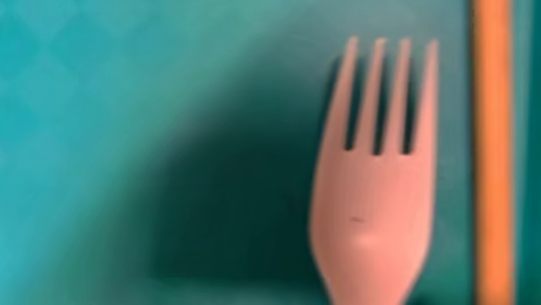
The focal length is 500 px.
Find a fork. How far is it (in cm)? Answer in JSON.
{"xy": [372, 208], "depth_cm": 10.6}
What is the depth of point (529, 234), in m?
0.104
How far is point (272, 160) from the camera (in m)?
0.112
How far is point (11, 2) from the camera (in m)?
0.115
